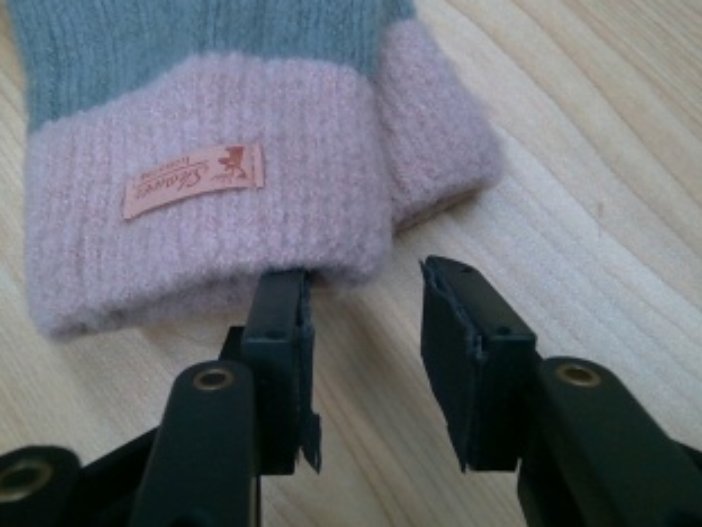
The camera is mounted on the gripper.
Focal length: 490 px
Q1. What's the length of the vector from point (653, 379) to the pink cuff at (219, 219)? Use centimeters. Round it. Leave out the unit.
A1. 12

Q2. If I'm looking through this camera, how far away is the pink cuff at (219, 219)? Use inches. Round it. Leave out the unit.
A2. 4

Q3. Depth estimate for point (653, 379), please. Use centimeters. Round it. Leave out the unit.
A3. 13

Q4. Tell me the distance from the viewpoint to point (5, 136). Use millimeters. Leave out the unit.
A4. 138

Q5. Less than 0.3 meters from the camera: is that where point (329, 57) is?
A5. yes

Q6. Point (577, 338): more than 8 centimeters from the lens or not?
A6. yes

